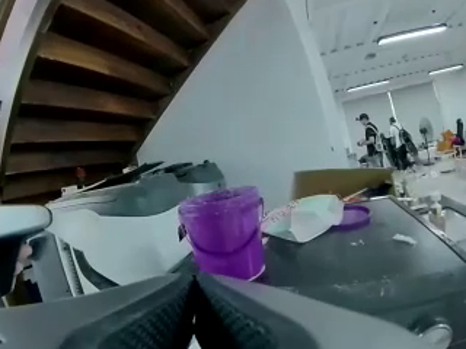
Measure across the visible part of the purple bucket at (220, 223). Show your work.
Physical span: about 14.0 cm
Opposite edges: (187, 234), (261, 233)
Apparent span = sqrt((261 - 187)^2 + (234 - 233)^2) = 74 px
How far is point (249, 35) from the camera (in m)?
1.568
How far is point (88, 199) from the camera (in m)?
0.678
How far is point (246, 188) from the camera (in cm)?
48.6
